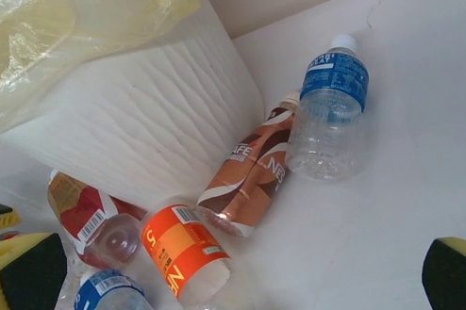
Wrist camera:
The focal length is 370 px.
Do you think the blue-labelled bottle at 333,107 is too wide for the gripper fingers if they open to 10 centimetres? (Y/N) N.
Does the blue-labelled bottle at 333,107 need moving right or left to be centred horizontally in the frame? left
